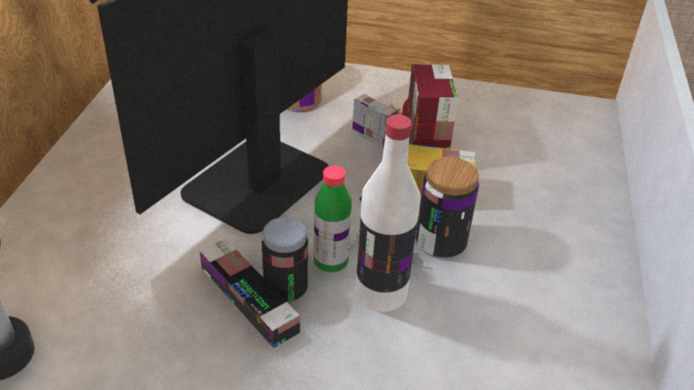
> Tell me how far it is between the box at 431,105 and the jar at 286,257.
Around 38.1 centimeters.
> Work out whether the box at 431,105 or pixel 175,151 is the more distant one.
The box at 431,105 is more distant.
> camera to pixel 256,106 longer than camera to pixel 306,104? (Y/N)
N
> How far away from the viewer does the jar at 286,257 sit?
100.7 centimeters from the camera.
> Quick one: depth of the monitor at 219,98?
Roughly 108.5 centimeters.
